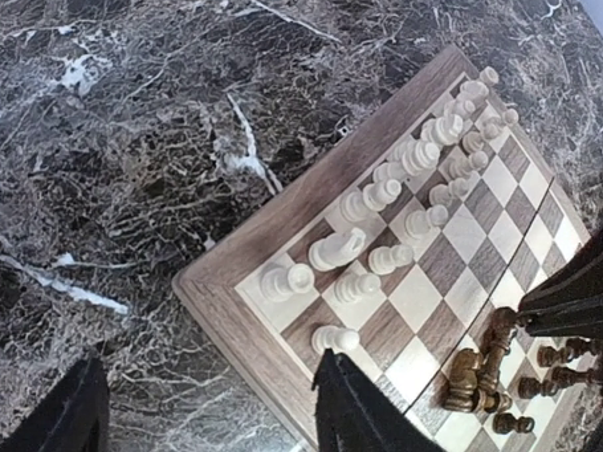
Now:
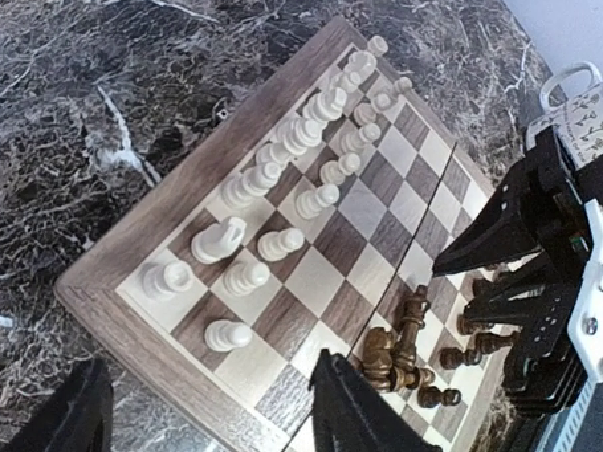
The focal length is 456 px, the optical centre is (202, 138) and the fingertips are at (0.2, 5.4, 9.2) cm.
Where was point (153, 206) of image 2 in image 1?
[277, 211]
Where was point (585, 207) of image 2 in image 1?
out of view
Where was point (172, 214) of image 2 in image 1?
[294, 220]
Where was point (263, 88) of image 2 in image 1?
[382, 108]
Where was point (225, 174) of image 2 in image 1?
[345, 188]
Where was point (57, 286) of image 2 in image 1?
[179, 279]
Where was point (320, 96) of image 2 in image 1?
[438, 121]
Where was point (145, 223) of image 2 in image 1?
[268, 227]
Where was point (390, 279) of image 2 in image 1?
[483, 303]
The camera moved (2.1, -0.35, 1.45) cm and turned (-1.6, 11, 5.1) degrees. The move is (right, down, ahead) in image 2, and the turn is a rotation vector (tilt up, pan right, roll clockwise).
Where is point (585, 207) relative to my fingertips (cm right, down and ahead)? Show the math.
Match in image 1: out of view, so can't triangulate
Depth ≈ 15.7 cm
Right of the camera ≈ 17.7 cm
Down from the camera ≈ 3.2 cm
From the fingertips = (right, down, depth) - fingertips = (17.7, 3.2, 15.7) - (0.2, 5.4, 9.2) = (17.5, -2.2, 6.5) cm
Between the fingers? no
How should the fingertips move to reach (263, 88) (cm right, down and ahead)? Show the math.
Match in image 1: (382, 108)
Lens distortion: too large to triangulate
Depth ≈ 28.3 cm
Right of the camera = (x - centre x) · depth / focal length = (263 - 202) · 28.3 / 456 = 3.8 cm
Down from the camera = (y - centre y) · depth / focal length = (88 - 138) · 28.3 / 456 = -3.1 cm
From the fingertips = (right, down, depth) - fingertips = (3.8, -3.1, 28.3) - (0.2, 5.4, 9.2) = (3.6, -8.5, 19.1) cm
Between the fingers? no
